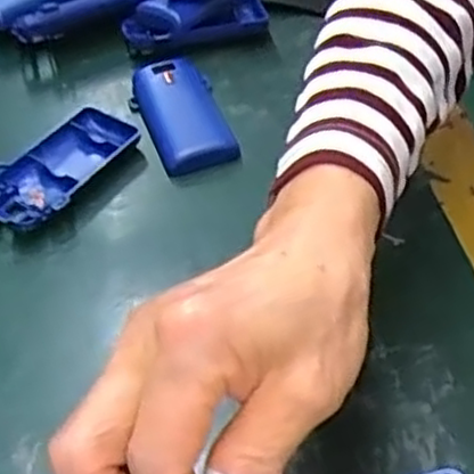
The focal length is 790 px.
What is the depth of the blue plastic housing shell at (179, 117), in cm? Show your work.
Endpoints: (155, 62), (207, 168)
True size ≈ 7.0 cm
Apparent size = √((207 - 155)² + (168 - 62)²) = 118 px
Distance = focal length × true size / apparent size = 790 × 7.0 / 118 = 46.9 cm
